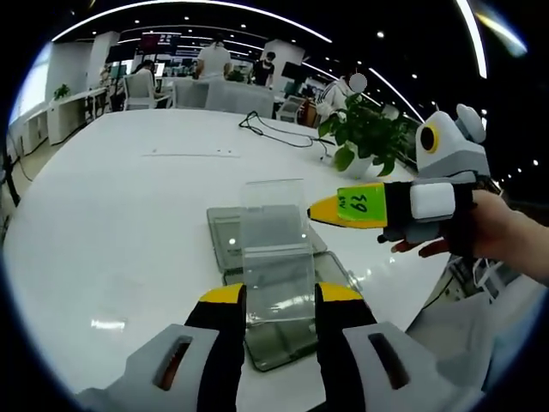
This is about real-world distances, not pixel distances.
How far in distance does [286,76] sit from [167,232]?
13.234ft

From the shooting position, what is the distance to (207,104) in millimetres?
877

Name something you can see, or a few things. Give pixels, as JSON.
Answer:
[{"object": "clear divider", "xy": [275, 245]}]

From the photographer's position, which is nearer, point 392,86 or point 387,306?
point 387,306

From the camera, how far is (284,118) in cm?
270.2

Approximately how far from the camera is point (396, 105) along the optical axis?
382.2 cm

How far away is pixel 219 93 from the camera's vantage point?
88.8 centimetres

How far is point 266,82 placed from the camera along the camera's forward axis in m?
3.182

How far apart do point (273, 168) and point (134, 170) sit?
0.374 meters

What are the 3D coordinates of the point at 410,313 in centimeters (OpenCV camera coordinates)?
(25.7, 21.3, 23.6)

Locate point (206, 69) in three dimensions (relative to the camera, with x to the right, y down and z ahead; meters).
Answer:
(-0.863, -1.598, 1.574)

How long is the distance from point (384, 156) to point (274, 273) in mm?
593

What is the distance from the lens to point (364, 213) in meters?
0.103

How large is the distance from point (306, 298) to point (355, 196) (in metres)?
0.078

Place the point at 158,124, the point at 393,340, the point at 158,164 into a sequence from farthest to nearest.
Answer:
1. the point at 158,124
2. the point at 158,164
3. the point at 393,340

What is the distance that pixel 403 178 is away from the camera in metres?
1.108

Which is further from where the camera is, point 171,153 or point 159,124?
point 159,124

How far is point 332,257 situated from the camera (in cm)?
24.9
